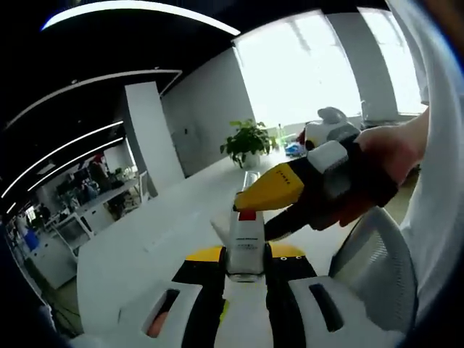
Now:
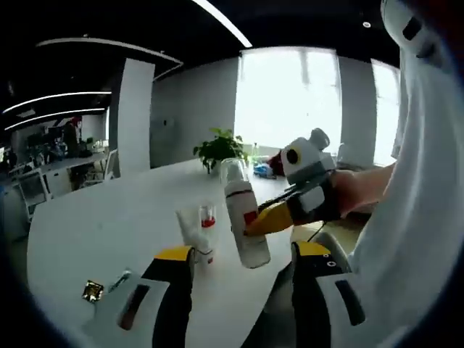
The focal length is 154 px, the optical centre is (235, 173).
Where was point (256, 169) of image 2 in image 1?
[287, 150]
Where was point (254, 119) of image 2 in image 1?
[270, 101]
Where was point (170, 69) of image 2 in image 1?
[172, 81]
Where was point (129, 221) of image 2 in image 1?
[172, 237]
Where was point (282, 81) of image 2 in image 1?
[283, 56]
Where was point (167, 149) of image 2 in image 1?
[196, 155]
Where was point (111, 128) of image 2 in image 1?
[135, 153]
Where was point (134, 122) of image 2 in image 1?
[155, 140]
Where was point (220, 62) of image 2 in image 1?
[217, 58]
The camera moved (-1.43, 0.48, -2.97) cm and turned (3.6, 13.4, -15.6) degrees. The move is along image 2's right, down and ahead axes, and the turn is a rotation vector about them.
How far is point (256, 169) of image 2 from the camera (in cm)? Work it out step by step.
Match in image 1: (287, 150)
Lens distortion: small
Corrected for the turn = (287, 150) rotated by (-3.6, -13.4, 15.6) degrees = (252, 170)
Parallax in x = 252 - 256 = -4 px, too small to triangulate
Depth ≈ 125.7 cm
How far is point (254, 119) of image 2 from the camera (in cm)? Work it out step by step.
Match in image 1: (270, 101)
Lens distortion: too large to triangulate
Depth ≈ 249.5 cm
